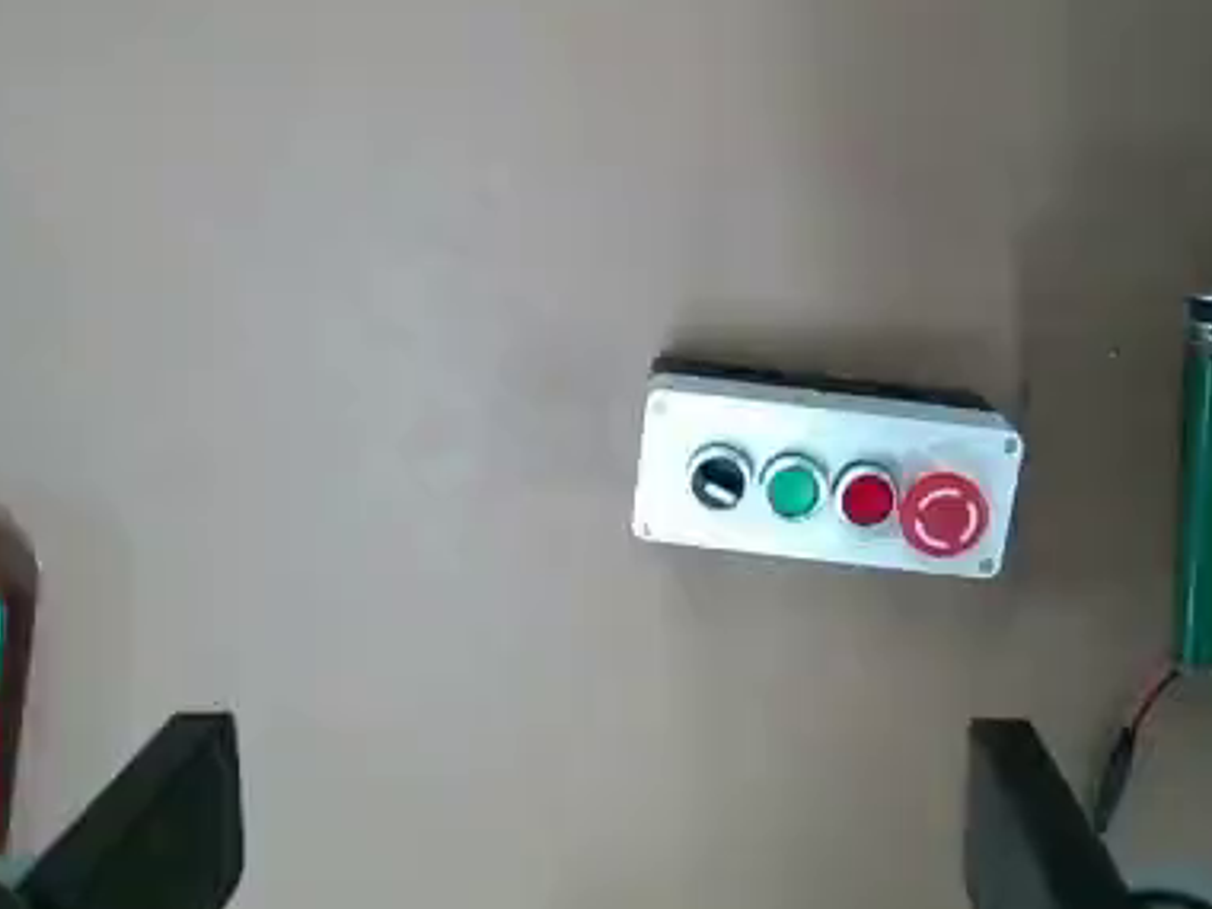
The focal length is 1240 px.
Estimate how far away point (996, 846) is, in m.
0.130
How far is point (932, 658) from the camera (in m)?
0.650
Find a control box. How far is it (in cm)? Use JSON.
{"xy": [776, 464], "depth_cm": 55.2}
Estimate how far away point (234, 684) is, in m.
0.650
